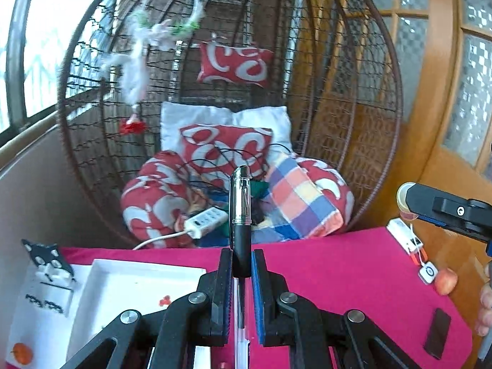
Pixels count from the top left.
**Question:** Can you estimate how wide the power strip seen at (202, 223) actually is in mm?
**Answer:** About 59 millimeters

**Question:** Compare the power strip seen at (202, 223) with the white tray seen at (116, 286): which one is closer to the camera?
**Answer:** The white tray

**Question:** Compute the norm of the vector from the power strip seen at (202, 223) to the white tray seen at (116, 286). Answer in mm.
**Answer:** About 261 millimeters

